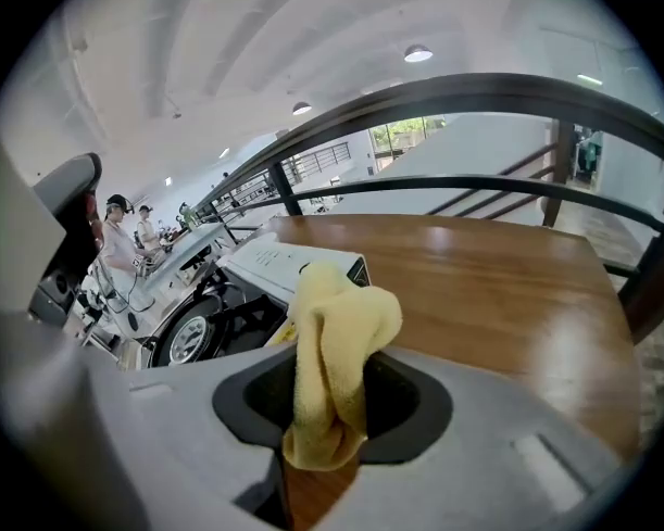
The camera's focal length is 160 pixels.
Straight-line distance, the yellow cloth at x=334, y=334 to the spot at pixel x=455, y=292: 18.8 cm.
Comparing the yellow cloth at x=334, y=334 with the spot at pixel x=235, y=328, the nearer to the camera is the yellow cloth at x=334, y=334.
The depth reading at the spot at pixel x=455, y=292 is 17.9 cm.
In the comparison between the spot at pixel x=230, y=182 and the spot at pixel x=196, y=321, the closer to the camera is the spot at pixel x=196, y=321.
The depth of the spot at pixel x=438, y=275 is 20.7 cm.
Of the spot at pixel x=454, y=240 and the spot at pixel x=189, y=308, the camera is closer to the spot at pixel x=189, y=308.
